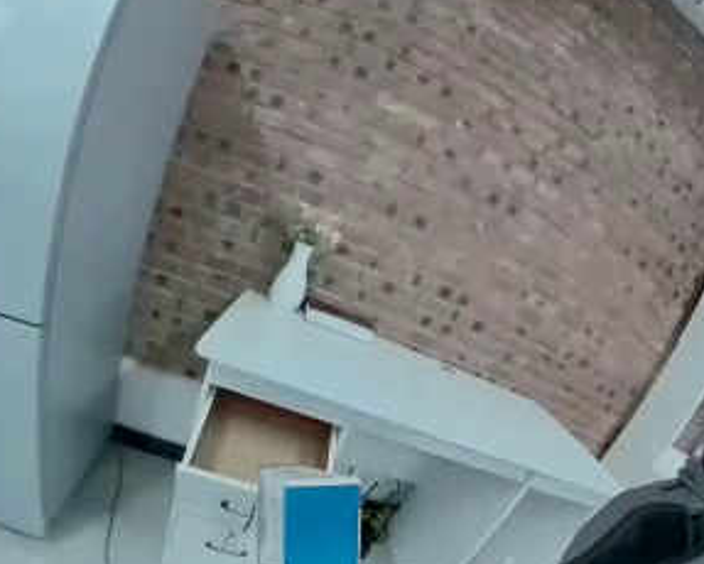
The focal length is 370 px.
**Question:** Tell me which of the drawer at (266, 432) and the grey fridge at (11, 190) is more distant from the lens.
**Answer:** The drawer.

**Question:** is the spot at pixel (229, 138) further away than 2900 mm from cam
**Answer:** No.

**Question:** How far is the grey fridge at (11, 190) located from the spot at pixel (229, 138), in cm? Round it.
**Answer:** About 74 cm.

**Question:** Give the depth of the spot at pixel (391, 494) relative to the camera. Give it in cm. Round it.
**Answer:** About 145 cm.

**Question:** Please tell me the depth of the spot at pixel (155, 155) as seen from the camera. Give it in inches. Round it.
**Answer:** About 41 in.

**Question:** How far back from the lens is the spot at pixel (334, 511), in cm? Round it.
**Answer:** About 9 cm.

